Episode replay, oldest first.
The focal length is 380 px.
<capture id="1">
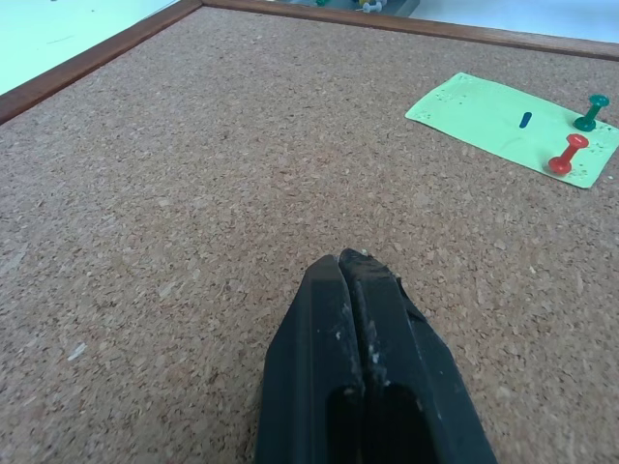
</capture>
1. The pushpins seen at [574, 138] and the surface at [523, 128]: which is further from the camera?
surface at [523, 128]
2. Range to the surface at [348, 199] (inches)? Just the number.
5.1
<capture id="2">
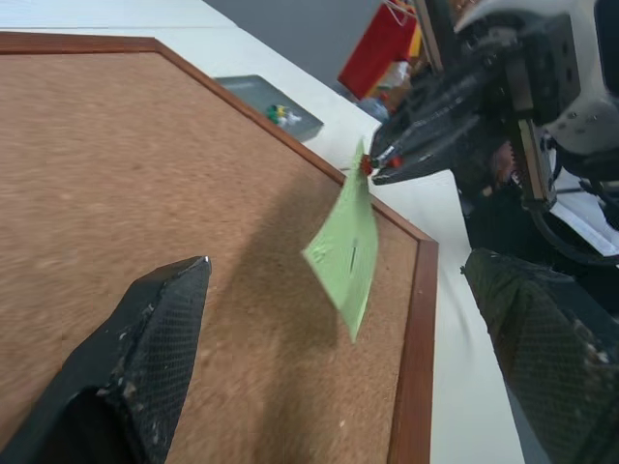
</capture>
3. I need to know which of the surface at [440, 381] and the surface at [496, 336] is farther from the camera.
surface at [440, 381]
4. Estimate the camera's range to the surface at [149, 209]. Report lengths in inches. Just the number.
6.7
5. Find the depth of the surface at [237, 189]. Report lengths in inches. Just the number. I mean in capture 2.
8.6
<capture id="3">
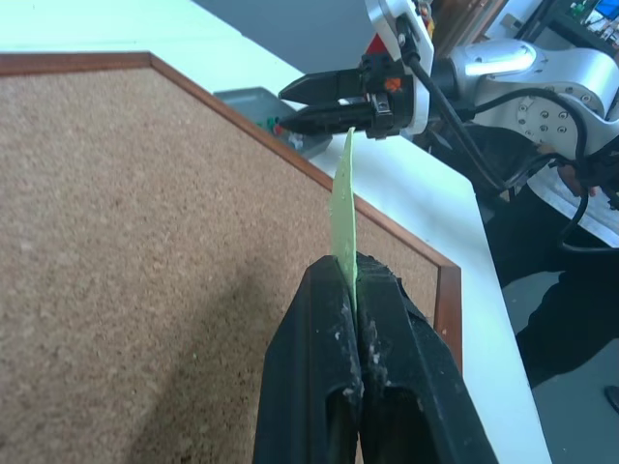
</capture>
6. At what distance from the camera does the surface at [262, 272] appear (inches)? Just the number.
6.9
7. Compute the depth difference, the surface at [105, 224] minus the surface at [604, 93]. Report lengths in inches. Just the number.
-5.0
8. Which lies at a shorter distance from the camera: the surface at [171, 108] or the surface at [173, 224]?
surface at [173, 224]
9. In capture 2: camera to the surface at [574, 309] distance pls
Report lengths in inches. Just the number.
2.6
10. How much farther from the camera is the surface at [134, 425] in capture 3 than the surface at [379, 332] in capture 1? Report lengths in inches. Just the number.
1.6
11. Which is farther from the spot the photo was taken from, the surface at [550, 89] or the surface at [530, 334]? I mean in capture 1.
surface at [550, 89]
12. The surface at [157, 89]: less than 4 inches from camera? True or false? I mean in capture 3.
False
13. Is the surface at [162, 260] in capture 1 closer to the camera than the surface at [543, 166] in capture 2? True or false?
True
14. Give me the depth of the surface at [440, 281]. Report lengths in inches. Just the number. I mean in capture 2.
11.6
